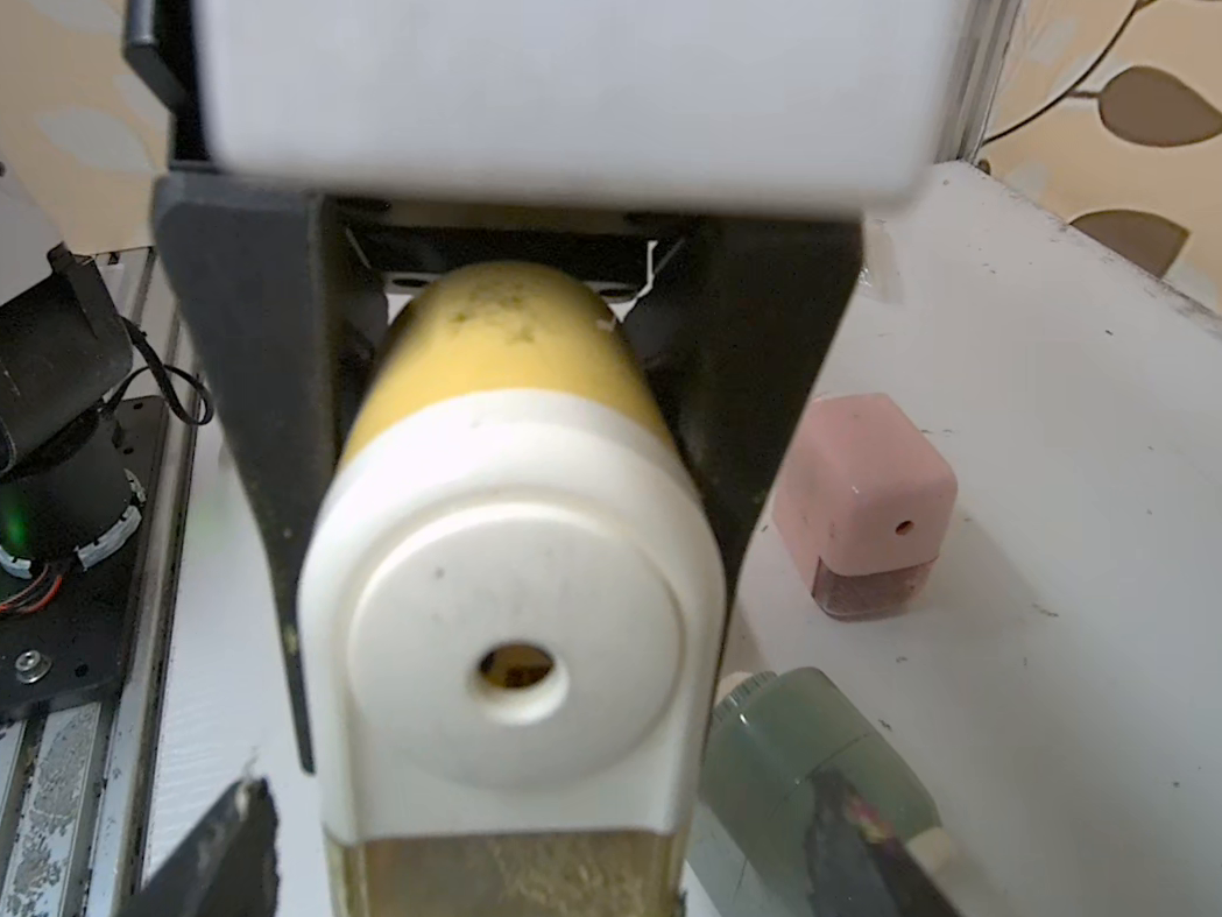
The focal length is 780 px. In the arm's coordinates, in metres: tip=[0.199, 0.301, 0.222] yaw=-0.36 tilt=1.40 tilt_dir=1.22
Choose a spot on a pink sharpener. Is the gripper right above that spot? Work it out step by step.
Pink sharpener: pixel (868, 485)
Spot straight below the gripper: (547, 835)
Offset right in the picture ≈ 0.133 m
Offset up in the picture ≈ 0.202 m
Picture right, in the arm's axes = (cos(yaw), sin(yaw)) = (cos(-0.36), sin(-0.36)) = (0.936, -0.352)
Picture up, in the arm's axes = (-sin(yaw), cos(yaw)) = (0.352, 0.936)
Move = offset right · picture right + offset up · picture up = 0.133 · (0.936, -0.352) + 0.202 · (0.352, 0.936) = (0.196, 0.142) m
Target = tip + move = (0.199, 0.301) + (0.196, 0.142) = (0.395, 0.443) m
Length of the move = √(0.196² + 0.142²) = 0.242 m
Lined up (within 0.02 m)? 0.242 ≥ 0.02, so no
